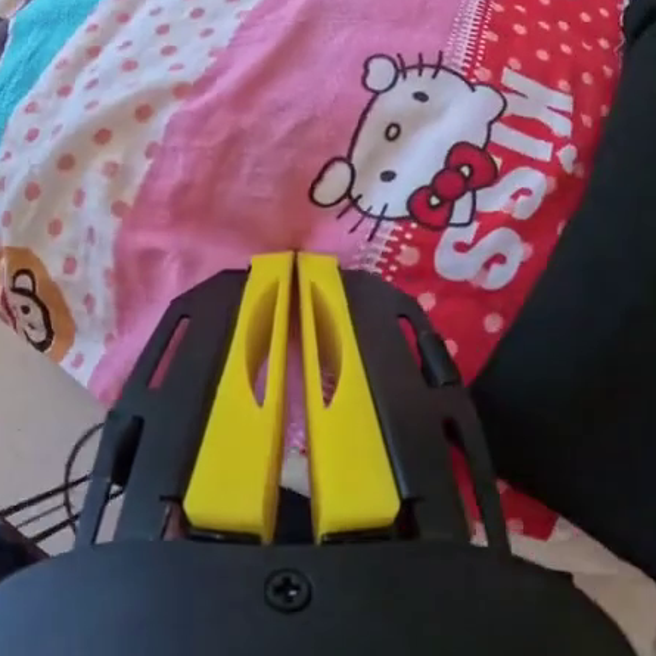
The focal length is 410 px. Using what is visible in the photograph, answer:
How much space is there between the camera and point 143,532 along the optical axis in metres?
0.057

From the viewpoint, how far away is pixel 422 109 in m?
0.162

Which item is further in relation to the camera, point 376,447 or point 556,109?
point 556,109

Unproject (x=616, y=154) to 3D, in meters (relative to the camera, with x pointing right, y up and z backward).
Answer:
(0.127, 0.069, -0.144)

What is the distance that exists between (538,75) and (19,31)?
31.6cm

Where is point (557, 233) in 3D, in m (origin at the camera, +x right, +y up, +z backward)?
(0.096, 0.036, -0.154)

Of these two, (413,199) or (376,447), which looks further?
(413,199)

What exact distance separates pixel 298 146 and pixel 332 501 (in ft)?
0.463

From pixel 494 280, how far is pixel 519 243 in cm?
1.9

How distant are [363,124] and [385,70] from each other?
3.3 centimetres

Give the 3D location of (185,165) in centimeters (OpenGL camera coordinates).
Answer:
(-6.1, 6.9, -16.1)

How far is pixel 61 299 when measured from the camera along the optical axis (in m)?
0.166

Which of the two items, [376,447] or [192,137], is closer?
[376,447]

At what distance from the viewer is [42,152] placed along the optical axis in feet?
0.535

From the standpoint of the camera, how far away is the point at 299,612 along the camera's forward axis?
0.047 metres

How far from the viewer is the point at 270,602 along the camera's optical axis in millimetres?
48

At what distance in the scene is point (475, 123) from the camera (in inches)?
6.32

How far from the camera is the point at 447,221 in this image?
15.7cm

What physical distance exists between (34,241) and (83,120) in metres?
0.065

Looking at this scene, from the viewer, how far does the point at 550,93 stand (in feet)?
0.536

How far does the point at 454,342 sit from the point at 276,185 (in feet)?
0.309
